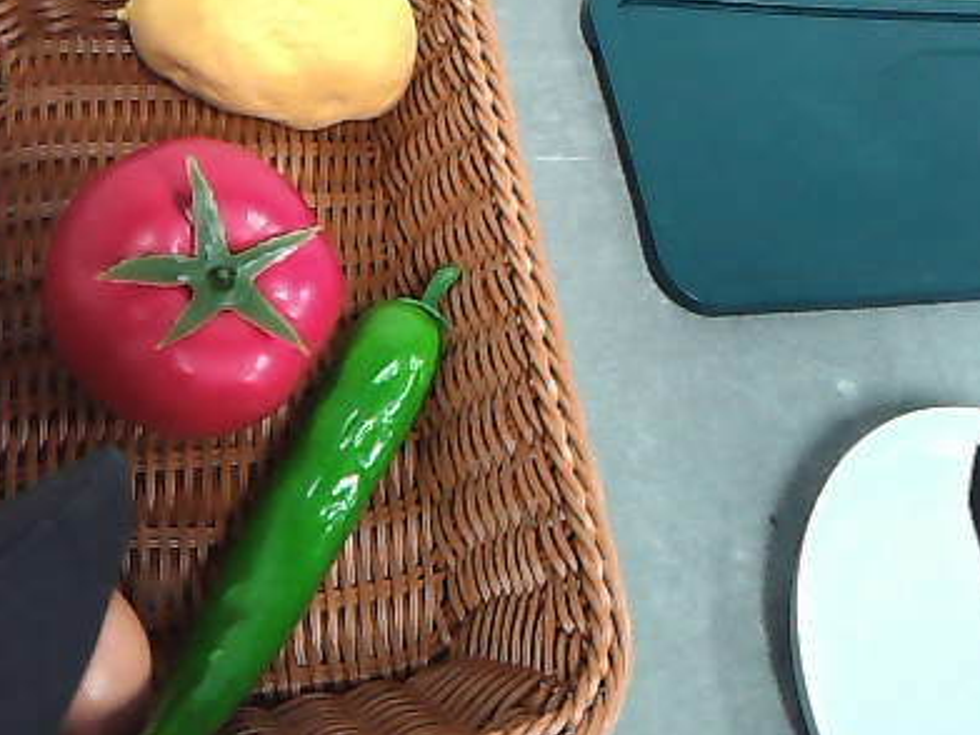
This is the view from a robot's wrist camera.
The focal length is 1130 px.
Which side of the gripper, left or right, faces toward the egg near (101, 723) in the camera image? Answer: left
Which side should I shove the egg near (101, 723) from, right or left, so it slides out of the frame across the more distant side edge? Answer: left
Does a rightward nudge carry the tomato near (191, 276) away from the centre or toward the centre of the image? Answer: toward the centre
